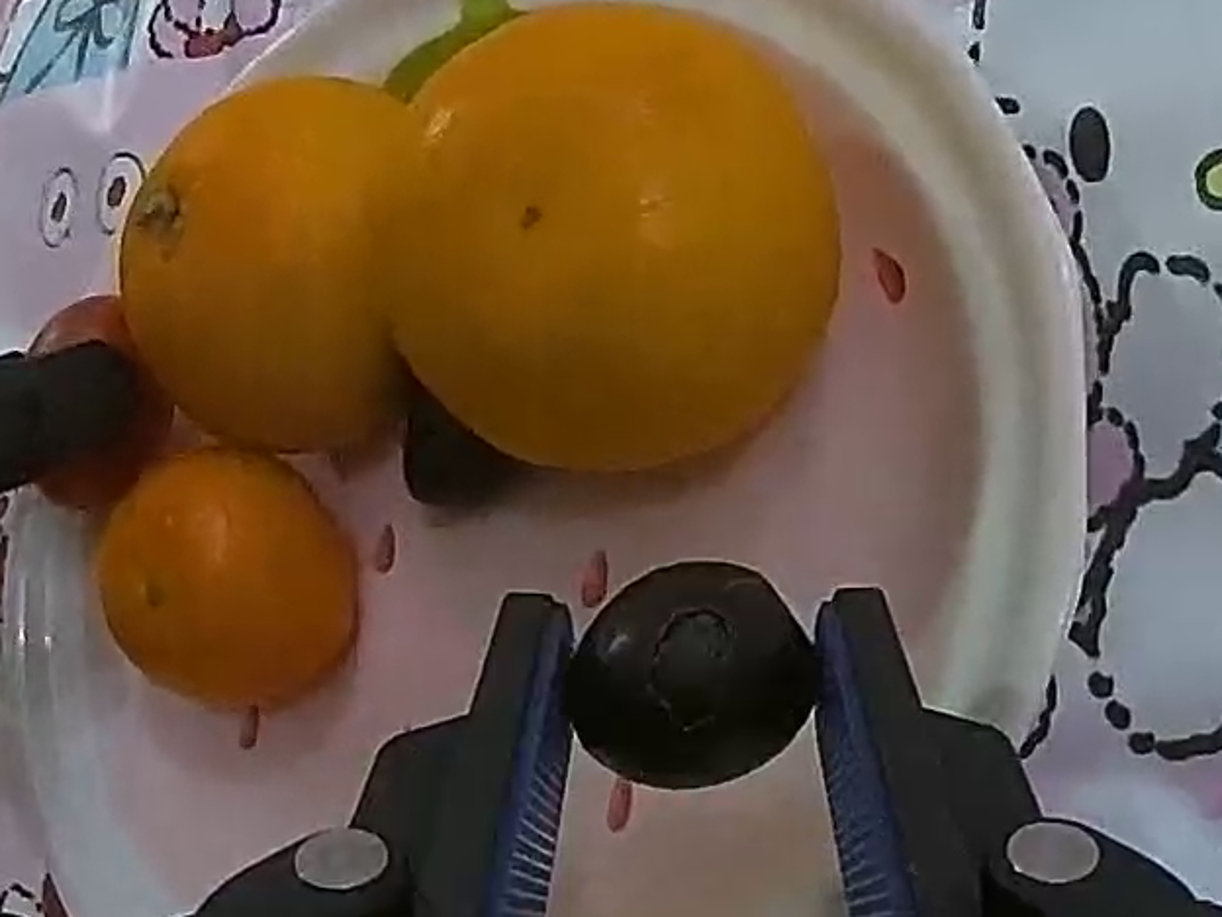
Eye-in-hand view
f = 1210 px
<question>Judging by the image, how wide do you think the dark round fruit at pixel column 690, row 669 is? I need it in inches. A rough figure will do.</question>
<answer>~1 inch</answer>
